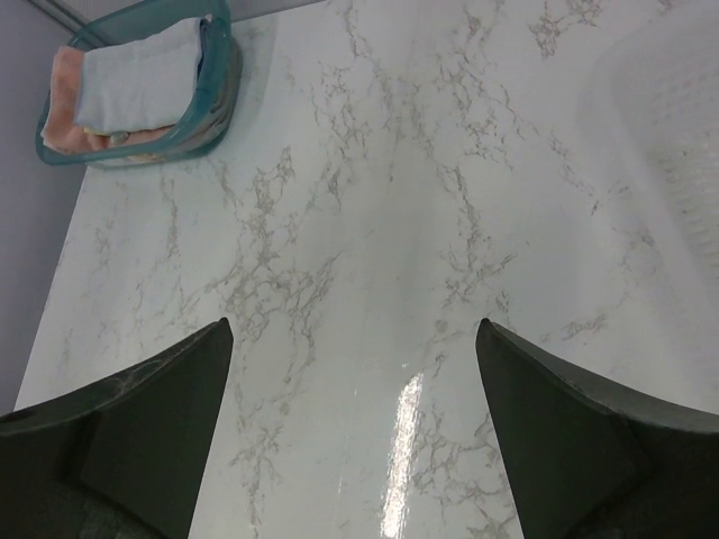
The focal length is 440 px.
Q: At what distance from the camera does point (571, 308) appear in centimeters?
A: Approximately 37.7 cm
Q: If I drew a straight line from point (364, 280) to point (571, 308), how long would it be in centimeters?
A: Approximately 20.1 cm
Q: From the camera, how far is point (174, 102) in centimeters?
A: Approximately 59.0 cm
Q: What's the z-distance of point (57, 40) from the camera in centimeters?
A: Approximately 75.7 cm
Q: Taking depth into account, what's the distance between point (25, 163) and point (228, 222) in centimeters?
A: Approximately 43.3 cm
